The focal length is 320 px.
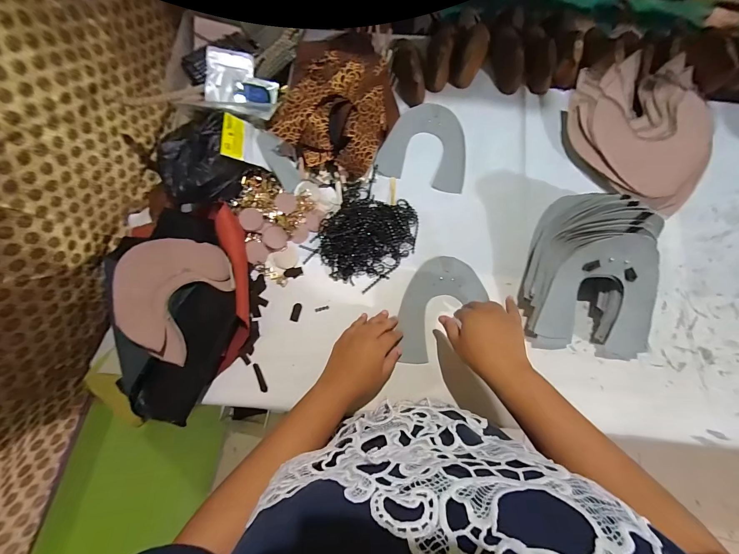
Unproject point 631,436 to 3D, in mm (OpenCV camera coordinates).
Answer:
(356, 217, 429)

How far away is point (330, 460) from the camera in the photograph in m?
0.223

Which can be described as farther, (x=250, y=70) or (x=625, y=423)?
(x=250, y=70)

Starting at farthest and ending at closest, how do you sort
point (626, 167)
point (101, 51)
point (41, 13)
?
point (626, 167) > point (101, 51) > point (41, 13)

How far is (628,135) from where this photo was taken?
0.492 metres

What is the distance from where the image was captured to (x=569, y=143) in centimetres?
53.0

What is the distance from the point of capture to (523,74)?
569 mm

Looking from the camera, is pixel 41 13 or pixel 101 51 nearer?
pixel 41 13

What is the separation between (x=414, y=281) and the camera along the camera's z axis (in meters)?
0.490

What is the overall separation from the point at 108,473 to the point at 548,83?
109.8 centimetres

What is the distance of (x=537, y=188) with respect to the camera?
1.754 feet

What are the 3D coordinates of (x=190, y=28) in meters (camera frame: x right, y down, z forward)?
(-0.301, -0.419, 0.532)

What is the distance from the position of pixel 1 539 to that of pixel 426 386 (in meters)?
0.634

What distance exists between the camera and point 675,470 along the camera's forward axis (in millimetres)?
1121

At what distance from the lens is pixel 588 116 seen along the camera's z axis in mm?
515

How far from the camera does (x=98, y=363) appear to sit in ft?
1.444

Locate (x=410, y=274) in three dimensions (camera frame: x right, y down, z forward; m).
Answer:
(0.063, -0.004, 0.492)

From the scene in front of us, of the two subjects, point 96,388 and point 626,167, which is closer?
point 96,388

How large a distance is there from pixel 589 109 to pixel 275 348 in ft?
2.048

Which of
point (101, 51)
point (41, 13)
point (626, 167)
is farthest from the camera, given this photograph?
point (626, 167)

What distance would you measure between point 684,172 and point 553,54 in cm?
28.4

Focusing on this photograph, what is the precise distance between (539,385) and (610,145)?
412 mm

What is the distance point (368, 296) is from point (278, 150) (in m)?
0.284
